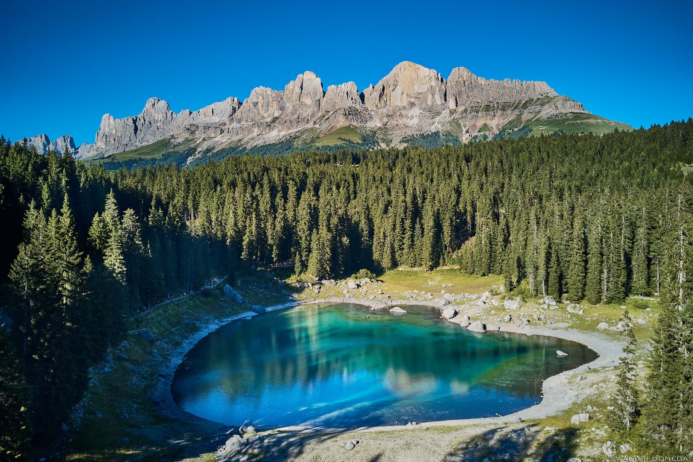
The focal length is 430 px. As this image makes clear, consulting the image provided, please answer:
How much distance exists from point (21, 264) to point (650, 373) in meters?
48.0

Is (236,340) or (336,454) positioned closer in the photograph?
(336,454)

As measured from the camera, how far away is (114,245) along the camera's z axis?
189ft

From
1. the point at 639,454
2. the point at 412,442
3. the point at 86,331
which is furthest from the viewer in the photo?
the point at 86,331

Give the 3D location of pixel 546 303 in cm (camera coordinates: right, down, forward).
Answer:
(3582, 1306, 7750)

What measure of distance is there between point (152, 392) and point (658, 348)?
47.1 meters

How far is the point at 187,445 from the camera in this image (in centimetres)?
3459

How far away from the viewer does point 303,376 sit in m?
54.7

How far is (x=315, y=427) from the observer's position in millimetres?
39375

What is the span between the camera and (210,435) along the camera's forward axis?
3738cm

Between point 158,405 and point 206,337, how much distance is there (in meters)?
28.5

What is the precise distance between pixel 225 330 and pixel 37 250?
44780mm

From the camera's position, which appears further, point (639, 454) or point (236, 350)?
point (236, 350)

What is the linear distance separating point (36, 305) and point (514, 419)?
40.3m

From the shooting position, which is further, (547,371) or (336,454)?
(547,371)

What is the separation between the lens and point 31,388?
29.9 metres

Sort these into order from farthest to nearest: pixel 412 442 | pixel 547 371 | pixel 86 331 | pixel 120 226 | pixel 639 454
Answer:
1. pixel 120 226
2. pixel 547 371
3. pixel 86 331
4. pixel 412 442
5. pixel 639 454

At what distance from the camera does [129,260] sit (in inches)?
2512

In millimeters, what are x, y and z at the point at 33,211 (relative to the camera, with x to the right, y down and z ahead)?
(-38599, -2401, 53375)

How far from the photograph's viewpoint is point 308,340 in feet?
232

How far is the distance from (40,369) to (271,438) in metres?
18.3

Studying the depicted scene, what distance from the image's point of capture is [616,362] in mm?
51125

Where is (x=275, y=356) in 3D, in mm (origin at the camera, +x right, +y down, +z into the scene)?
(-10287, 18181, 62875)
